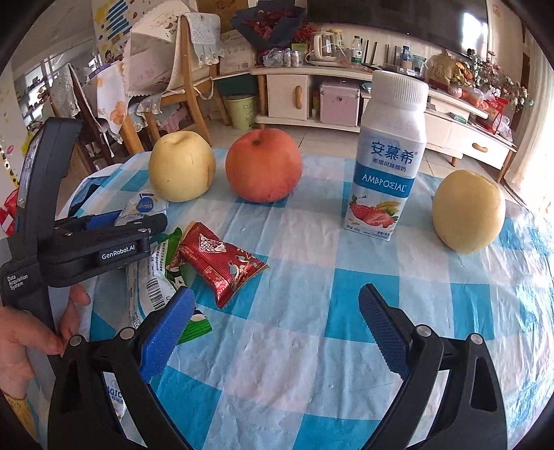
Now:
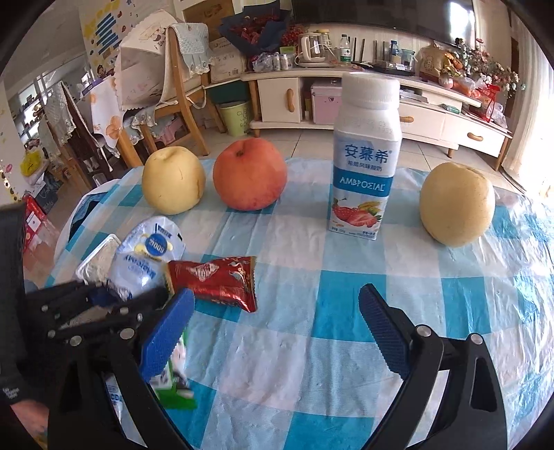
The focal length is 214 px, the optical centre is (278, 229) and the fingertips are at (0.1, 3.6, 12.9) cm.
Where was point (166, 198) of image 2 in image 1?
[174, 183]
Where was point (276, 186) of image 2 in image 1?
[291, 178]
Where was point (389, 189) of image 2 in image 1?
[409, 190]
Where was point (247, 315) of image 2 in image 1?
[257, 312]
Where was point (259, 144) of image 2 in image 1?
[276, 135]
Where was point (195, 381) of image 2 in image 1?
[198, 380]
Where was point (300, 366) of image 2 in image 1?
[312, 366]
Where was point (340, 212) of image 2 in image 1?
[357, 209]
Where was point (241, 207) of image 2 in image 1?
[253, 198]
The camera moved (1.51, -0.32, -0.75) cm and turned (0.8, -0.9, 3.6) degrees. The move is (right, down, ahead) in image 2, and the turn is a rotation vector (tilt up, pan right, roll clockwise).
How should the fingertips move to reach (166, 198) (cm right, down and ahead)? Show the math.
Same point in image 1: (174, 183)
Lens distortion: too large to triangulate
Depth ≈ 20.7 cm
Right of the camera ≈ -12.1 cm
Down from the camera ≈ -3.3 cm
Offset = (right, down, depth) - fingertips = (-12.1, -3.3, 20.7) - (0.1, 3.6, 12.9) = (-12.2, -6.9, 7.8) cm
Between the fingers? no
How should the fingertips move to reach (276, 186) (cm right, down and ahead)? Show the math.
Same point in image 1: (291, 178)
Lens distortion: too large to triangulate
Depth ≈ 20.5 cm
Right of the camera = (x - centre x) * depth / focal length = (276 - 278) * 20.5 / 214 = -0.2 cm
Down from the camera = (y - centre y) * depth / focal length = (186 - 229) * 20.5 / 214 = -4.1 cm
Offset = (right, down, depth) - fingertips = (-0.2, -4.1, 20.5) - (0.1, 3.6, 12.9) = (-0.3, -7.7, 7.6) cm
Between the fingers? no
